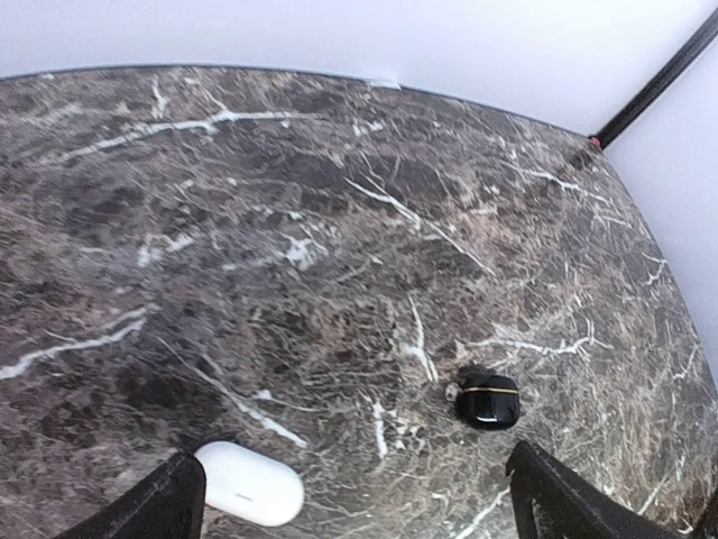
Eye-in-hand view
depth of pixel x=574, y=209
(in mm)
491 mm
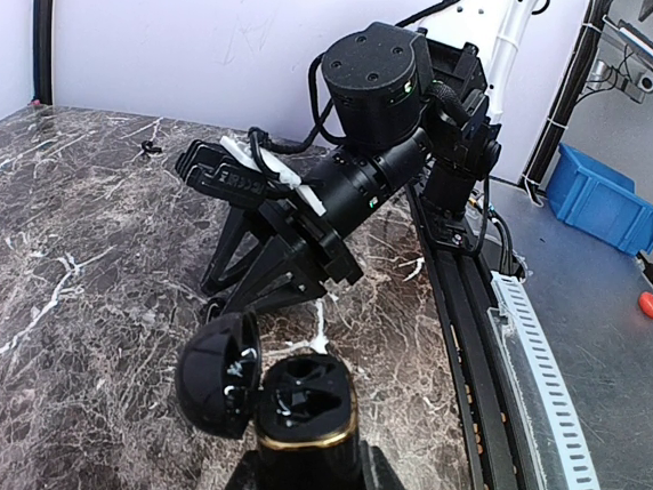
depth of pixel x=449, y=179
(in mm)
484 mm
